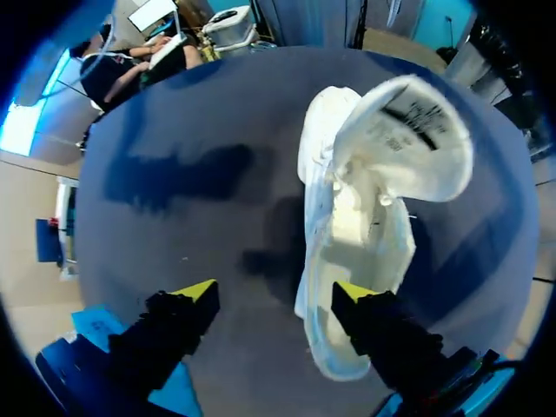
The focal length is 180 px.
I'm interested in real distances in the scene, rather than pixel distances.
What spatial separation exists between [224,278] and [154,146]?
0.913ft

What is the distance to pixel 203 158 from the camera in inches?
9.91

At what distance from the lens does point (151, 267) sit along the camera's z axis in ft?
0.861

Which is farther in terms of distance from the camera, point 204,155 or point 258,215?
point 204,155

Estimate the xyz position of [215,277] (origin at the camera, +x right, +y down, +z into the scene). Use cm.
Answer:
(-8.5, 9.0, 23.5)

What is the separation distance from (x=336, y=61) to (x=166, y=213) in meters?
0.387

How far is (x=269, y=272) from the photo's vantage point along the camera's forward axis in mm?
219

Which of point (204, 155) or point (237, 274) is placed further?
point (204, 155)

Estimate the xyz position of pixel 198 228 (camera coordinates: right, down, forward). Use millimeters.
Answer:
(-111, 23, 245)

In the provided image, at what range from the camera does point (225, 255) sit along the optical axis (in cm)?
23.3

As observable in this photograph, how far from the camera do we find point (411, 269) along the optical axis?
18.1 cm

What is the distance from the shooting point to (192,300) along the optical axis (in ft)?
0.250

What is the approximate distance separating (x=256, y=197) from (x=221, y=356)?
0.265 metres

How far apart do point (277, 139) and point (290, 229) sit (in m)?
0.119

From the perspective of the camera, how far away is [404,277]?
0.599 feet

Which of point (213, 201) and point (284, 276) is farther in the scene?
point (213, 201)

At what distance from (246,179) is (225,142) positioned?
0.070 m

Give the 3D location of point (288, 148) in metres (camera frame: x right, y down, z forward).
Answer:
(0.016, -0.082, 0.226)

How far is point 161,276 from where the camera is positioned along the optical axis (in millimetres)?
256

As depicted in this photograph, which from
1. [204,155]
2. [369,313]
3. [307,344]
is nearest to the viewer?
[369,313]

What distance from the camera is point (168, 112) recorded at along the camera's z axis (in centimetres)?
28.3

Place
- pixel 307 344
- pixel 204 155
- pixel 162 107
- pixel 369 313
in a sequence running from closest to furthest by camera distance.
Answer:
pixel 369 313 → pixel 307 344 → pixel 204 155 → pixel 162 107

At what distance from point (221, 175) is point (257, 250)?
0.113 m
